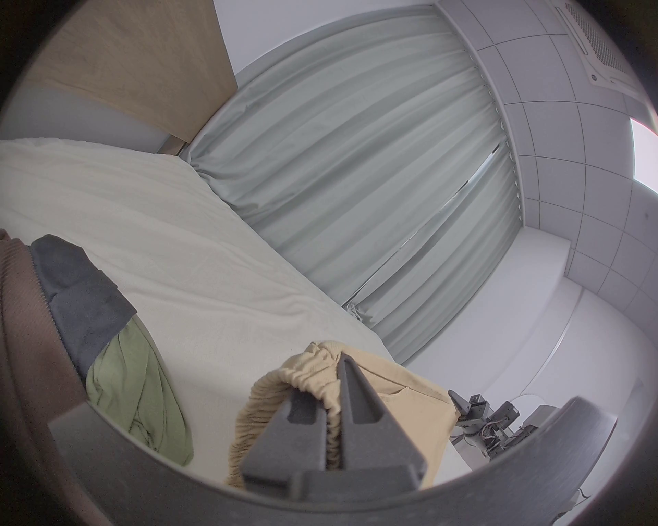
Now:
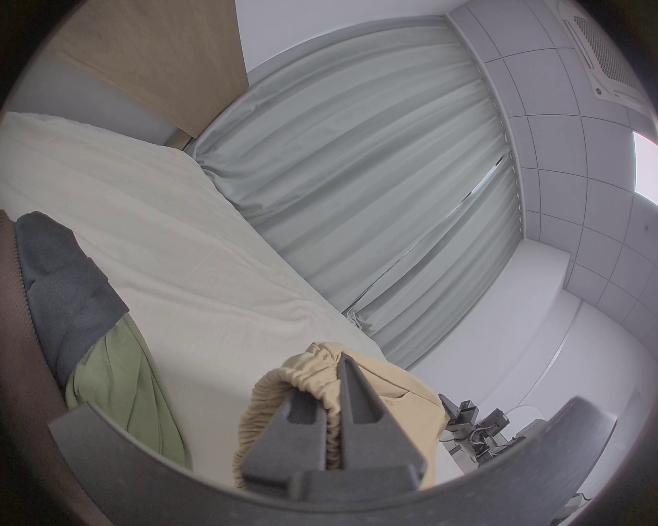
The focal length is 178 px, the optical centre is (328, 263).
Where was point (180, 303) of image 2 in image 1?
[182, 303]
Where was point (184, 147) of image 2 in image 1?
[178, 152]
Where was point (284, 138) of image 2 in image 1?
[276, 137]
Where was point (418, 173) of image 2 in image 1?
[413, 165]
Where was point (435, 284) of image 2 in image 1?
[433, 274]
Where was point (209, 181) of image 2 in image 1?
[205, 184]
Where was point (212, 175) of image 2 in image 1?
[208, 178]
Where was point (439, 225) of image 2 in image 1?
[436, 215]
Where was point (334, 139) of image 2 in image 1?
[325, 135]
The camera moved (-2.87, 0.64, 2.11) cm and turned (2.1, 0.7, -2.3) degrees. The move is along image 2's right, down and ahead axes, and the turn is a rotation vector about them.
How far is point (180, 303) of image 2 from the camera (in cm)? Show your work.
In image 1: (182, 303)
Lens distortion: too large to triangulate
Depth ≈ 20.7 cm
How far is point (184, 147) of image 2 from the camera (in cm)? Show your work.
In image 1: (178, 152)
Lens distortion: too large to triangulate
Depth ≈ 63.5 cm
